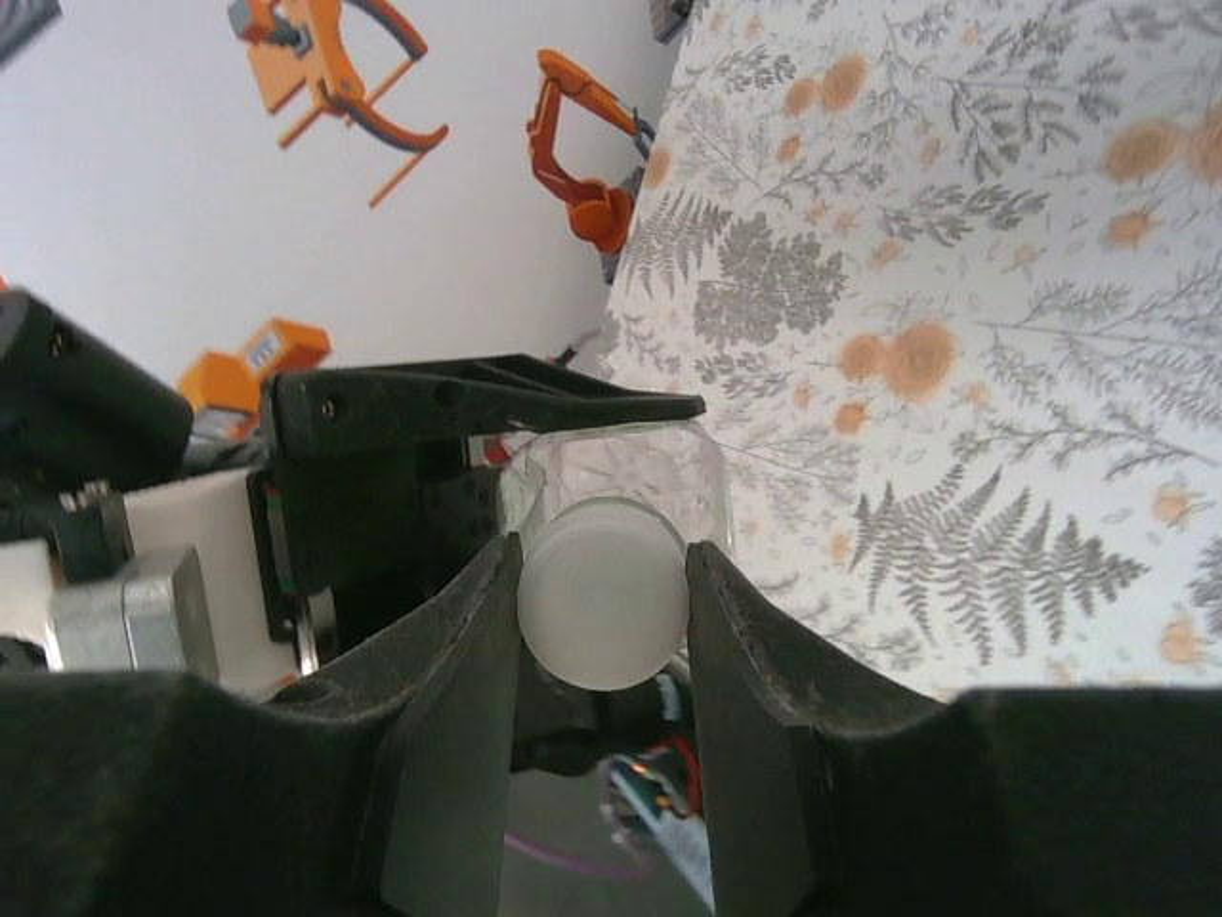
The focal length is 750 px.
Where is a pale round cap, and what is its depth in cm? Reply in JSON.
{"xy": [604, 583], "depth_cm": 14.6}
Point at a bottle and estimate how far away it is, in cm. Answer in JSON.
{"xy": [608, 505], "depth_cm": 15.0}
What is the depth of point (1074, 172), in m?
0.379
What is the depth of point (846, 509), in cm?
46.7
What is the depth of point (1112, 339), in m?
0.353
